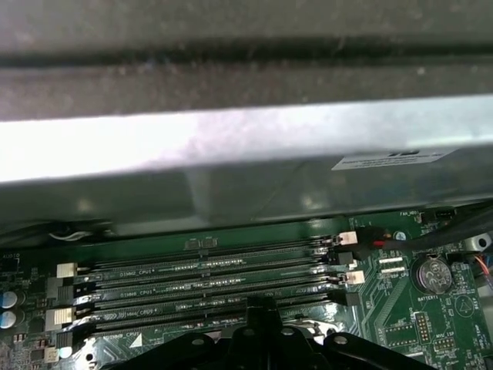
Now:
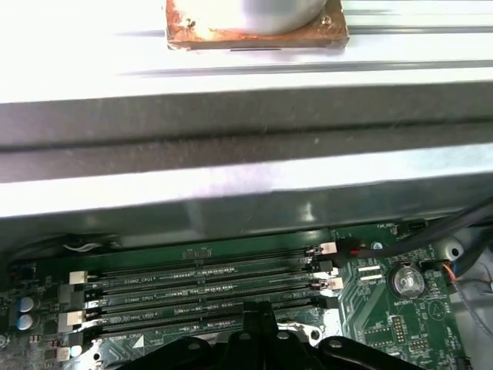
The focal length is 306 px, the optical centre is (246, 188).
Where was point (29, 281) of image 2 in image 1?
[13, 273]
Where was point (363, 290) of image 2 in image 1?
[385, 284]
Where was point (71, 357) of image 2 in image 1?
[60, 358]
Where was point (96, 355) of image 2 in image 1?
[89, 356]
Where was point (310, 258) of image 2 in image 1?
[325, 249]
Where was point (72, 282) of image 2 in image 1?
[59, 275]
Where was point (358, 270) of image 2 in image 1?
[379, 262]
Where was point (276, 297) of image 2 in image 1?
[288, 292]
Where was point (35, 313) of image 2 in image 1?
[20, 309]
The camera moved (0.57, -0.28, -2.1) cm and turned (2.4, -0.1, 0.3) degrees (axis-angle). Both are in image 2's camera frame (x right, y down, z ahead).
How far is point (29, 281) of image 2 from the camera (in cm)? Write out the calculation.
Same point in image 1: (13, 273)
Lens distortion: small
With the camera's turn undone = (13, 273) rotated by (-2.4, 0.1, -0.3) degrees = (11, 288)
Shift in x = 11 - 29 = -18 px
Pixels from centre = 11 - 246 = -235 px
Depth = (focal length * move right - pixels from centre * move ahead) / shift = (306 * 0.57 - (-235) * (-2.1)) / (-18) = (174.42 - 493.5) / (-18) = -319.08 / (-18) = 17.7 cm
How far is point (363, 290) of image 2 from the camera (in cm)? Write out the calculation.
Same point in image 1: (385, 284)
Lens distortion: small
With the camera's turn undone = (385, 284) rotated by (-2.4, 0.1, -0.3) degrees = (388, 298)
Shift in x = 388 - 363 = 25 px
Pixels from centre = 388 - 246 = 142 px
Depth = (focal length * move right - pixels from centre * move ahead) / shift = (306 * 0.57 - 142 * (-2.1)) / 25 = (174.42 - (-298.2)) / 25 = 472.62 / 25 = 18.9 cm
